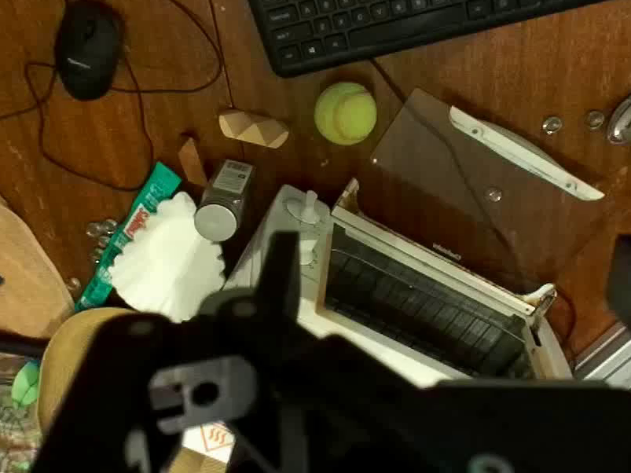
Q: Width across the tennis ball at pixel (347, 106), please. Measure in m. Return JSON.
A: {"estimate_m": 0.061}
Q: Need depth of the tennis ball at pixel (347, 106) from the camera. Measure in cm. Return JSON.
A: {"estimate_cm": 56.1}
